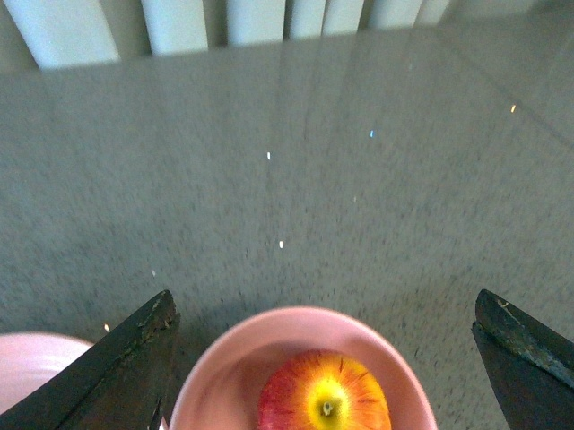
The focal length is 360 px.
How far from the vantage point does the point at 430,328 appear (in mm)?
269

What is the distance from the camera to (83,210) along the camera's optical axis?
0.30 m

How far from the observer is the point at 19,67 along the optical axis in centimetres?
40.8

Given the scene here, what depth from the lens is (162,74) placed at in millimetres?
434

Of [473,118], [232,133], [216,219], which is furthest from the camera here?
[473,118]

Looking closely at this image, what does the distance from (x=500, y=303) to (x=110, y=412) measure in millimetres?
92

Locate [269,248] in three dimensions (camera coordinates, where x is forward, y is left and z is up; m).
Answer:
(0.298, 0.014, -0.024)

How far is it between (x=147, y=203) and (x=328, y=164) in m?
0.18

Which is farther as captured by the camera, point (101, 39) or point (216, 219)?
point (101, 39)

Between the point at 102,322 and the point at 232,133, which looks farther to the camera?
the point at 232,133

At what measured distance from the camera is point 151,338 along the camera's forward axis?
0.08 metres

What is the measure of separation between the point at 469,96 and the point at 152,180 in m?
0.42

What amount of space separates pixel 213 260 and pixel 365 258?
4.96 inches

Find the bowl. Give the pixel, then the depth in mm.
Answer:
(223, 372), 199 mm

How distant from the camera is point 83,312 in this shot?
248 millimetres

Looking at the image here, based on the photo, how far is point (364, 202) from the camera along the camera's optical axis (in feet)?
1.11

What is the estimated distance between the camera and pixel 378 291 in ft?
0.93

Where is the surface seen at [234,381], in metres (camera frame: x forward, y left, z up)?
(0.208, 0.031, -0.094)
